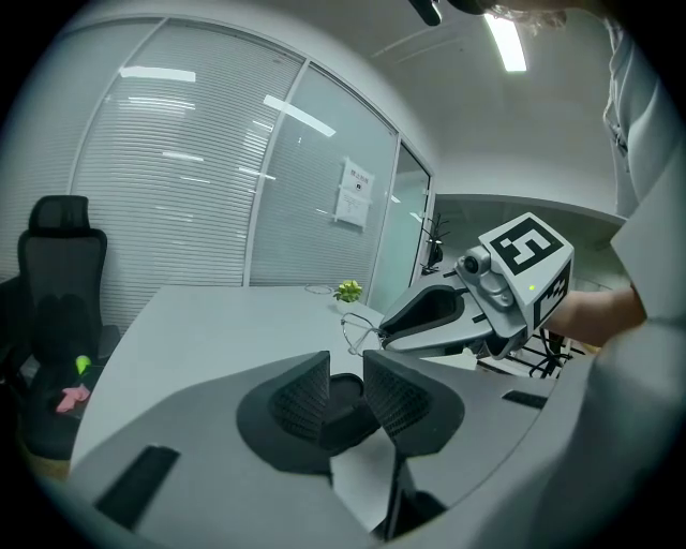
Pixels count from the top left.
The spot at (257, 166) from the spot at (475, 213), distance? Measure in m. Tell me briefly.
Straight line: 2.79 metres.
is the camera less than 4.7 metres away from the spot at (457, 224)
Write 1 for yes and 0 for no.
1
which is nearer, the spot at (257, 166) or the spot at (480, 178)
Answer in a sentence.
The spot at (257, 166) sits closer.
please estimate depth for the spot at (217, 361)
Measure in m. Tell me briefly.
0.28 metres or so.
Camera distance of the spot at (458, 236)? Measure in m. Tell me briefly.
Around 2.28 metres.
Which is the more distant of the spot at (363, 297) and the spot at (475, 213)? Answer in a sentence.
My answer is the spot at (475, 213).
